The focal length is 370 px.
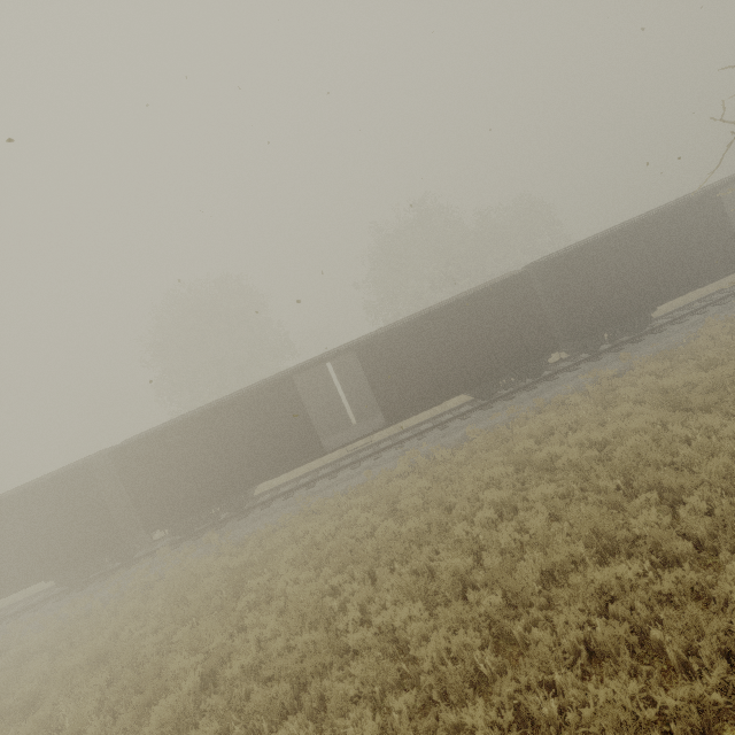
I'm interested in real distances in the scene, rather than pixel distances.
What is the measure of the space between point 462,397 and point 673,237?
37.4 feet

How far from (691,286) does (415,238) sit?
24267mm

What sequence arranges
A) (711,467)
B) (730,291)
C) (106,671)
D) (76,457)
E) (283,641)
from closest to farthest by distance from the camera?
(711,467)
(283,641)
(106,671)
(730,291)
(76,457)

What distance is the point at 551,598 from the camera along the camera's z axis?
236 inches

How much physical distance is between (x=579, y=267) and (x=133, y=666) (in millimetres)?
19565

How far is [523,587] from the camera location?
6.21 metres

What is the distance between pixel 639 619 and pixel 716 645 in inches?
35.3

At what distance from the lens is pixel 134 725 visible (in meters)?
6.60

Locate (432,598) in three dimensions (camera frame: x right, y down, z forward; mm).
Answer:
(1217, 4341, 6895)

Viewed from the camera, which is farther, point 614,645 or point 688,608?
point 614,645

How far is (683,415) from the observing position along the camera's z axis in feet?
29.4

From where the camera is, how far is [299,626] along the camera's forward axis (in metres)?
7.16

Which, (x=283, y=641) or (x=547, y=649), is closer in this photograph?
(x=547, y=649)

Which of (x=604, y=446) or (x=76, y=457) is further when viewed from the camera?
(x=76, y=457)

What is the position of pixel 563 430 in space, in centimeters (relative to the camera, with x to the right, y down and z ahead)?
(605, 193, 1135)

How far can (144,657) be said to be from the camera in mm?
8992

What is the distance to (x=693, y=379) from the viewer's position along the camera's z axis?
10.6 meters

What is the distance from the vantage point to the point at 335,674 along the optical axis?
5988 millimetres

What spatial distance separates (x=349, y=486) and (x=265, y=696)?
7749 millimetres

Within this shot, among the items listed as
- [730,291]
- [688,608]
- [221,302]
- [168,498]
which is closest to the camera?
[688,608]

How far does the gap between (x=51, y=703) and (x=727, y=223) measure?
89.3ft

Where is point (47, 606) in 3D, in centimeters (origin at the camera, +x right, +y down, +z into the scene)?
(-1314, 983, 1509)

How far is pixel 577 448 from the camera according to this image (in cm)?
963
